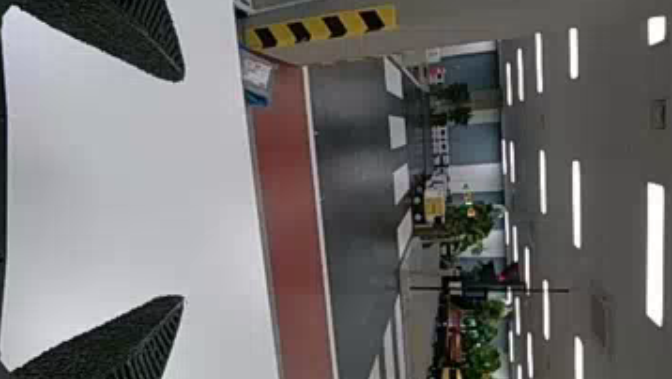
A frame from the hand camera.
the point at x=573, y=274 depth: 6.17 meters.
farther one between the point at x=400, y=30 and the point at x=607, y=304: The point at x=607, y=304.
the point at x=603, y=272 depth value: 4.84 meters.
depth to the point at x=421, y=177: 10.73 meters.
closer to viewer the point at x=579, y=66 vs the point at x=81, y=70: The point at x=81, y=70.
line length the point at x=573, y=274 to the point at x=607, y=304: 1.49 meters.
3D dist the point at x=603, y=272 to the point at x=421, y=177: 6.12 meters.
